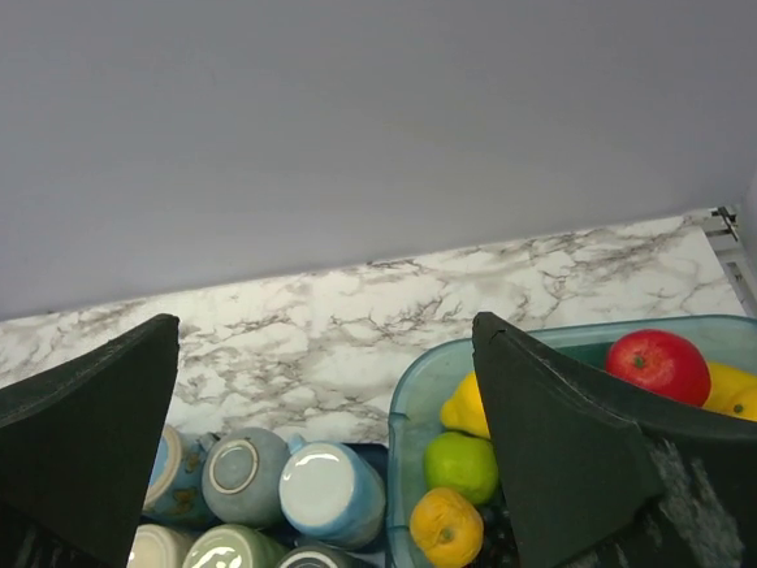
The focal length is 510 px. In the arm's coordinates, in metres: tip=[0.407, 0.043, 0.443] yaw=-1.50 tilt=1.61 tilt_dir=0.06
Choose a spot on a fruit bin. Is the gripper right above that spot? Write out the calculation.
Fruit bin: pixel (406, 428)
Going straight down, the gripper lands: below the picture
Error right in the picture ~ -0.044 m
Error up in the picture ~ 0.124 m
Picture right, in the arm's axes = (cos(yaw), sin(yaw)) = (cos(-1.50), sin(-1.50)) = (0.071, -0.997)
Picture up, in the arm's axes = (-sin(yaw), cos(yaw)) = (0.997, 0.071)
Move = error right * picture right + error up * picture up = -0.044 * (0.071, -0.997) + 0.124 * (0.997, 0.071) = (0.121, 0.053) m
Goal = tip + move = (0.407, 0.043) + (0.121, 0.053) = (0.528, 0.096) m
Distance to move = sqrt(0.121**2 + 0.053**2) = 0.132 m
Lined up (within 0.02 m)? 0.132 >= 0.02, so no
